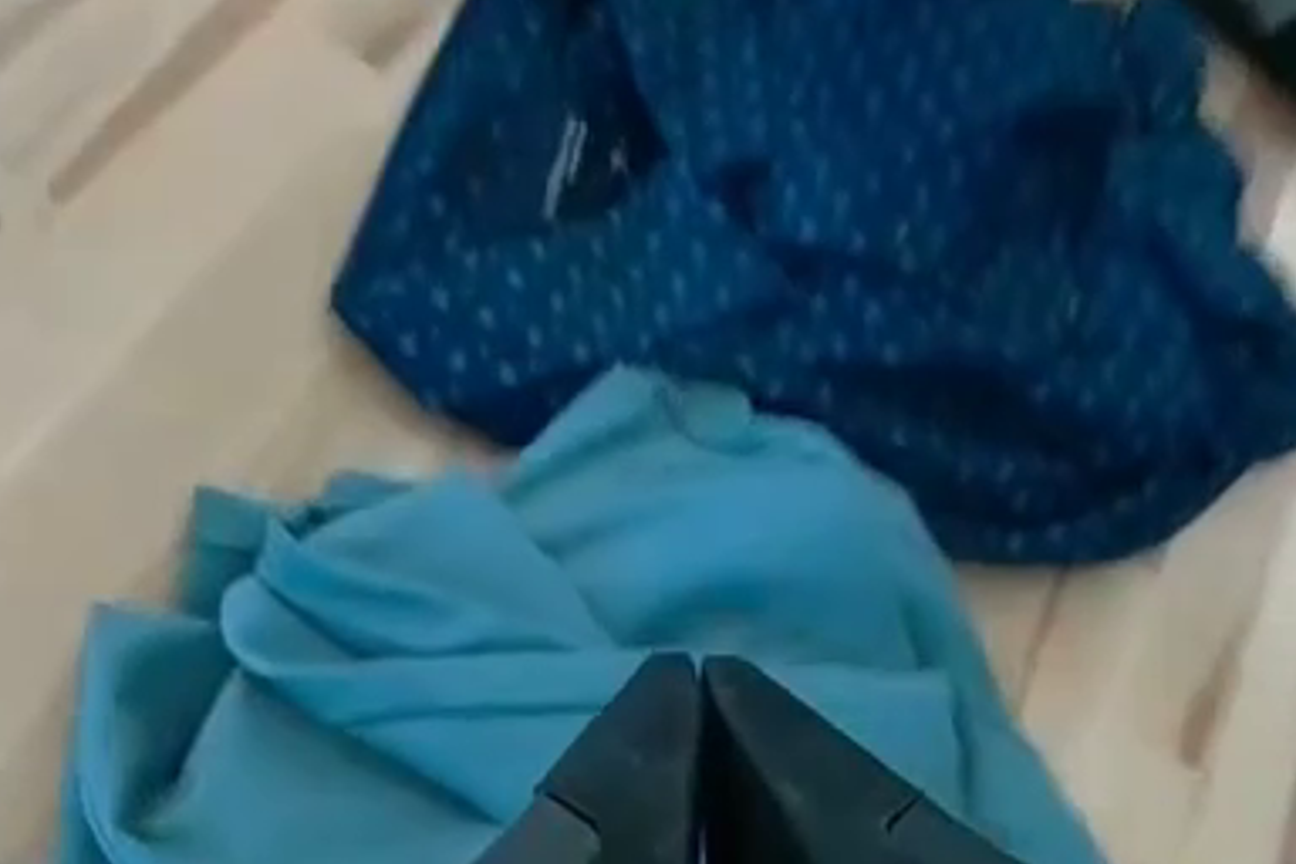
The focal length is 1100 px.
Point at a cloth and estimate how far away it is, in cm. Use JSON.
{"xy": [325, 717], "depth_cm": 27.5}
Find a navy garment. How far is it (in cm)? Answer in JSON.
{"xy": [838, 180], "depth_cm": 39.7}
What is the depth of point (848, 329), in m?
0.395
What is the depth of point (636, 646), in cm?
31.3
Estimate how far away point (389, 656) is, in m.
0.286
